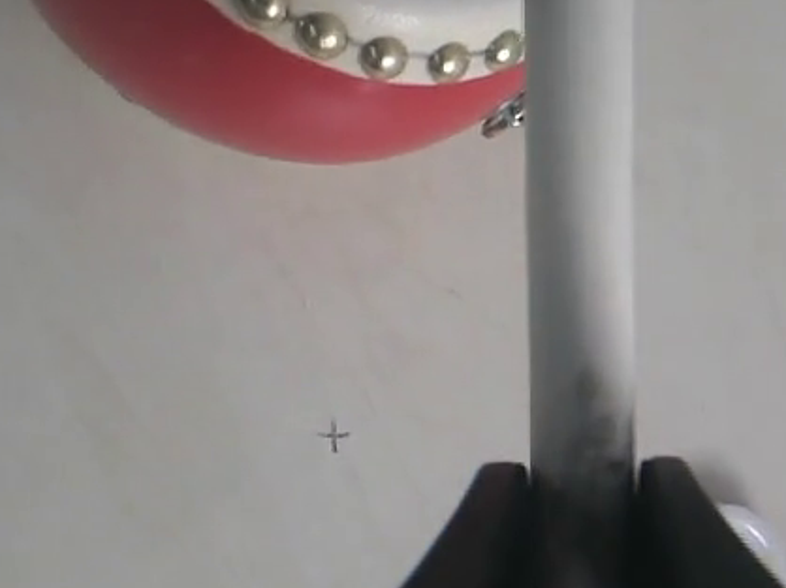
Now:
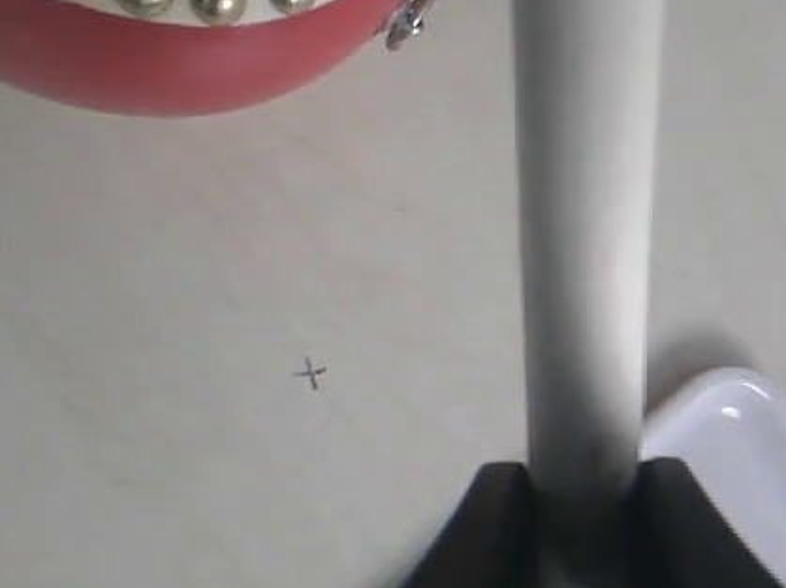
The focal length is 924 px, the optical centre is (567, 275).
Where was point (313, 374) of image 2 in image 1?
[335, 437]
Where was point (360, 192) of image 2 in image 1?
[413, 269]
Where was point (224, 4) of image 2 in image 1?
[387, 62]
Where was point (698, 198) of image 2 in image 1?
[720, 332]
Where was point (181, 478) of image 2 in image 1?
[189, 522]
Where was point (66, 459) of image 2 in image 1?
[82, 482]
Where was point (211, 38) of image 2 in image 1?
[359, 91]
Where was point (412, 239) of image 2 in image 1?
[453, 323]
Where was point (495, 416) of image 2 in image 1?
hidden
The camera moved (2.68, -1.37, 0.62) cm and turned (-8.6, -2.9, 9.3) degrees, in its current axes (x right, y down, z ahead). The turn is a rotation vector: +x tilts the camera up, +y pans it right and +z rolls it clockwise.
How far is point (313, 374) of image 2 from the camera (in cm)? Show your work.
In image 1: (335, 437)
Lens distortion: small
Without the rotation = (335, 437) rotated by (8.6, 2.9, -9.3) degrees = (405, 327)
Disparity in x = 405 − 313 = 92 px
Pixels from centre = 405 − 567 = -162 px
Depth = (focal length × move right − pixels from centre × move ahead) ÷ disparity = (924 × 2.68 − (-162) × 0.62) ÷ 92 = (2476.32 − (-100.44)) ÷ 92 = 2576.76 ÷ 92 = 28.0 cm
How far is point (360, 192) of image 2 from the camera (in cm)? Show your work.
In image 1: (413, 269)
Lens distortion: small
Without the rotation = (413, 269) rotated by (8.6, 2.9, -9.3) degrees = (449, 152)
Disparity in x = 449 − 360 = 89 px
Pixels from centre = 449 − 567 = -118 px
Depth = (focal length × move right − pixels from centre × move ahead) ÷ disparity = (924 × 2.68 − (-118) × 0.62) ÷ 89 = (2476.32 − (-73.16)) ÷ 89 = 2549.48 ÷ 89 = 28.6 cm
